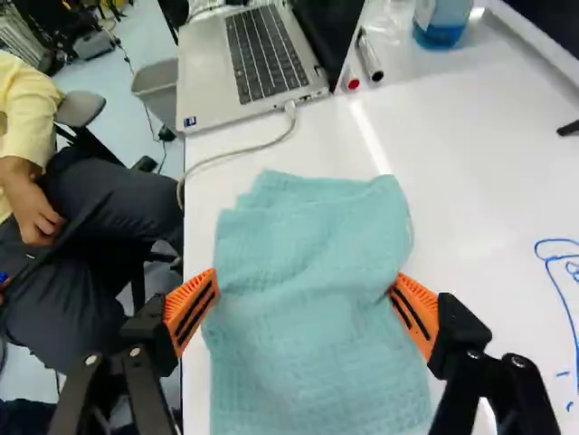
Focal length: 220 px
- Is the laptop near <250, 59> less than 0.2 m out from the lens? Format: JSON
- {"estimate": false}
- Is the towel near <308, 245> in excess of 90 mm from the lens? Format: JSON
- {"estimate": true}
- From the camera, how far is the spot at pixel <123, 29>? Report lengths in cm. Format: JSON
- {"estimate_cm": 229.1}
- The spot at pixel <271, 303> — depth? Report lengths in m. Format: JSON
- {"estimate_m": 0.171}
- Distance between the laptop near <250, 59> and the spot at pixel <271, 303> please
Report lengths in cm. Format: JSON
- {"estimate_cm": 38.8}
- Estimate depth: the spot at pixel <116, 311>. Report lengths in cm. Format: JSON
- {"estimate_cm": 49.7}
